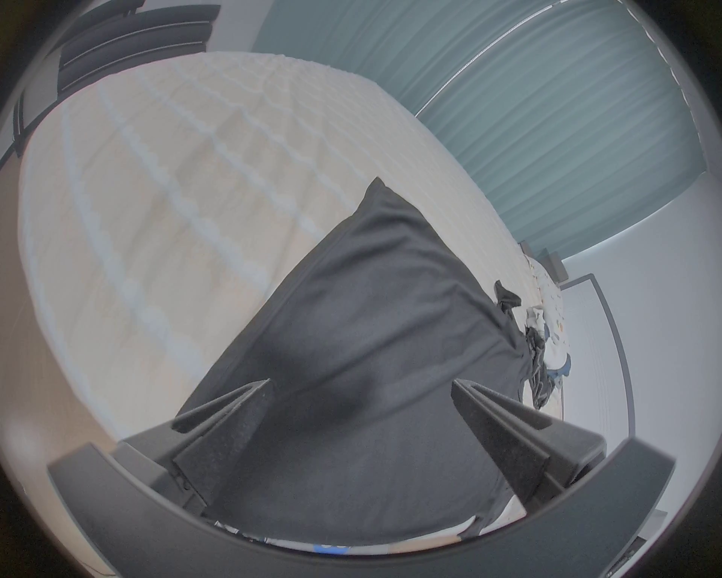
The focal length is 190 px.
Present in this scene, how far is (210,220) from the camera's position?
134 mm

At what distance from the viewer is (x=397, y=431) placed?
156 millimetres

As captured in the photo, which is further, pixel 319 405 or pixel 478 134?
pixel 478 134

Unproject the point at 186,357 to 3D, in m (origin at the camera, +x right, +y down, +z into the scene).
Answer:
(-0.112, 0.045, 0.096)

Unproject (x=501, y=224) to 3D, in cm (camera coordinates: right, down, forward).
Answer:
(82.8, -37.8, 95.7)

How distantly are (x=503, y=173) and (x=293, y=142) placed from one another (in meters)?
1.56

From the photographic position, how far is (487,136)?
969 mm

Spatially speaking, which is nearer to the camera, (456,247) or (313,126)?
(313,126)

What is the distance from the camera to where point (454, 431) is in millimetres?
195

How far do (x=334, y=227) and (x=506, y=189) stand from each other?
1.62m

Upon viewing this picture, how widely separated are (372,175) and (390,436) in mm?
353

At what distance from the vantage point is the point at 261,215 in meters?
0.16

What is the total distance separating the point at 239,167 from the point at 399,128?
0.61 m

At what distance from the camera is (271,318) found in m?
0.14

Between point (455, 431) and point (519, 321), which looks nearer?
point (455, 431)

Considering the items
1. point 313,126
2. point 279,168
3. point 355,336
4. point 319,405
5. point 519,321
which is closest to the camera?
point 319,405

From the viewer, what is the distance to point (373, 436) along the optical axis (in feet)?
0.47

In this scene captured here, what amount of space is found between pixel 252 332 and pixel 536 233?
6.525 feet

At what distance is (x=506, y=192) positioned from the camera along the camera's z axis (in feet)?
3.83

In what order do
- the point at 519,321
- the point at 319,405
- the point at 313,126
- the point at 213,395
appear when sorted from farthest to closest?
the point at 519,321, the point at 313,126, the point at 319,405, the point at 213,395

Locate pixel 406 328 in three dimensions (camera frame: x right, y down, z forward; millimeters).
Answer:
(51, 44, 208)

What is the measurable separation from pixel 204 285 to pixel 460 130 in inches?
64.26

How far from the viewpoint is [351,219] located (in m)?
0.22
